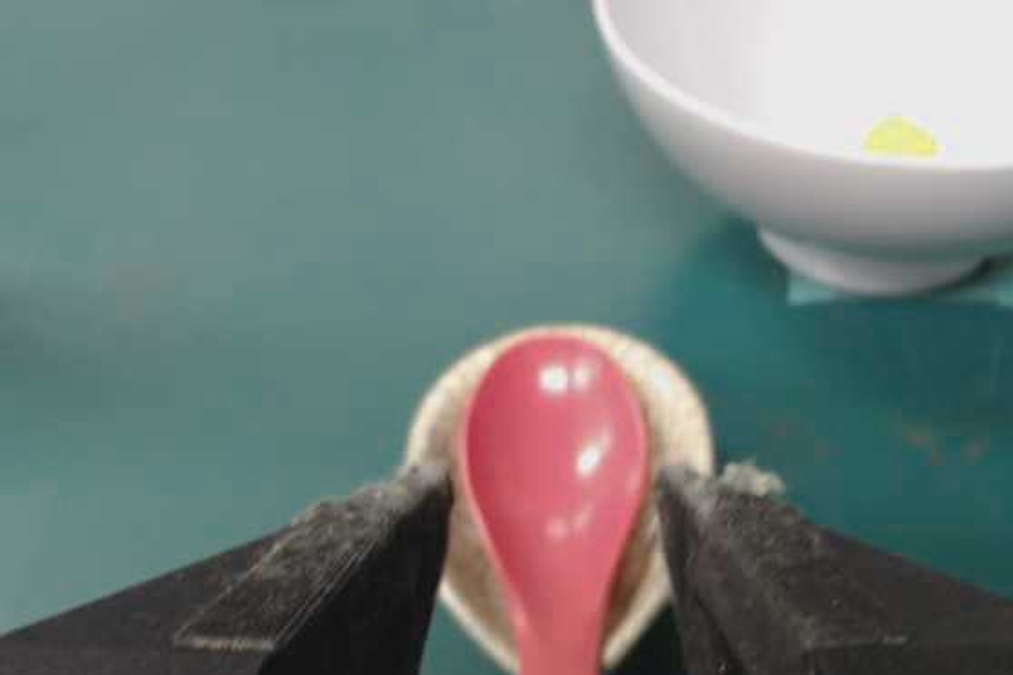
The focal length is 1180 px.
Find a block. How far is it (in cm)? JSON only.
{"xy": [901, 137], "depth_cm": 32.9}
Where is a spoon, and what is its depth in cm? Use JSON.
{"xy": [555, 457], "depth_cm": 24.9}
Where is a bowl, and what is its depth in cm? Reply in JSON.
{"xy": [873, 202], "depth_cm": 24.2}
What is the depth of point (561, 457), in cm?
24.9
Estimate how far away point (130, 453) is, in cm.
28.2
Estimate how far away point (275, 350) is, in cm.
30.7
